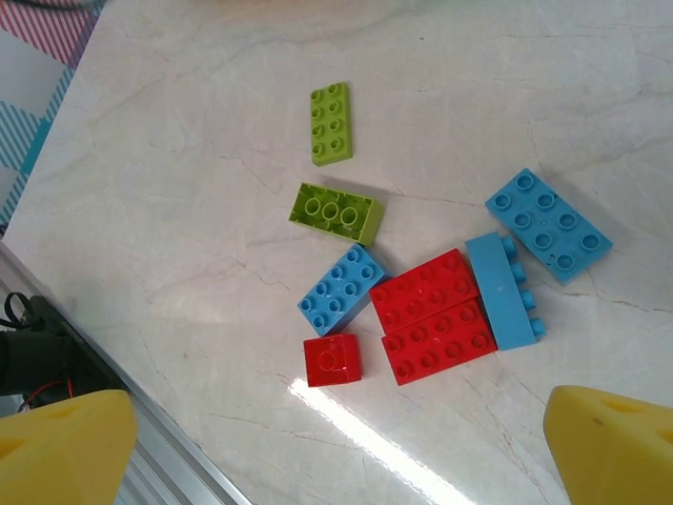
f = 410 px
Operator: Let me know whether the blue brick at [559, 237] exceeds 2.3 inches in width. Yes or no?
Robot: No.
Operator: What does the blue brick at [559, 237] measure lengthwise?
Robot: 2.5 inches.
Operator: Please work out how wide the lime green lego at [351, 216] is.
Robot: 1.2 inches.
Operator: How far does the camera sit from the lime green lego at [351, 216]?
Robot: 11.8 inches.
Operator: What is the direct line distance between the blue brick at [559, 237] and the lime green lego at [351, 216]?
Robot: 5.3 inches.
